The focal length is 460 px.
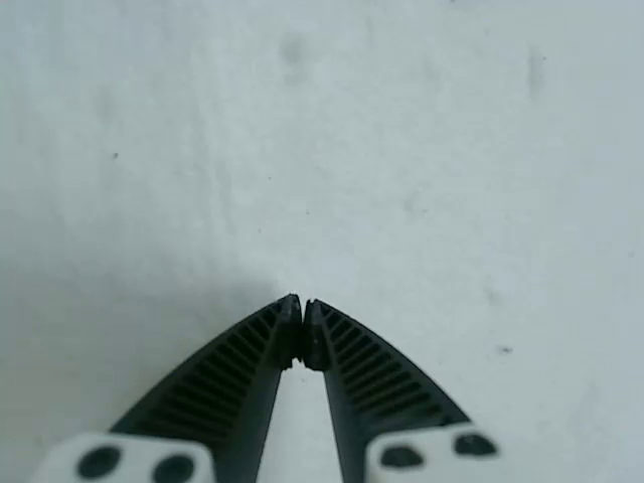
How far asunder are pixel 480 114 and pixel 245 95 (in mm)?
101

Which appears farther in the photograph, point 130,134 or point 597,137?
point 597,137

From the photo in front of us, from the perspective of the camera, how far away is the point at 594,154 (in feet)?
0.713

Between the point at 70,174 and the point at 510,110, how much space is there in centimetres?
17.3

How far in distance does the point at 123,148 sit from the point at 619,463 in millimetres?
284

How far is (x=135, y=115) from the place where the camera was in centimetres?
14.6

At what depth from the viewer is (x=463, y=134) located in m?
0.191

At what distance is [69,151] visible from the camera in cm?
14.1

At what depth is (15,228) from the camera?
0.138 metres

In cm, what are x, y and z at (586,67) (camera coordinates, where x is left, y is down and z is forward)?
(-12.4, -7.7, 21.1)

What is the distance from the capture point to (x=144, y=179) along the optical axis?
0.149m

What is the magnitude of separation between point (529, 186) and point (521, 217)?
0.048ft

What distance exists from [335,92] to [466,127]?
61mm

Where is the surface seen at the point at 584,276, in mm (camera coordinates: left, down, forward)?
(-127, 20, 217)

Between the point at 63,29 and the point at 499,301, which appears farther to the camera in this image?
the point at 499,301

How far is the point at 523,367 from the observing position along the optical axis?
213 mm

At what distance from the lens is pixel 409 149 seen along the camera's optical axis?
0.599ft

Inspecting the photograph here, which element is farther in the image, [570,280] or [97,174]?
[570,280]

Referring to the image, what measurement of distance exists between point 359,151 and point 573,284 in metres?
0.124

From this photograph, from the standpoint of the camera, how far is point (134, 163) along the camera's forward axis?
0.148 meters

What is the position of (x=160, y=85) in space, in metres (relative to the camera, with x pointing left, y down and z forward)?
(0.050, -0.048, 0.148)
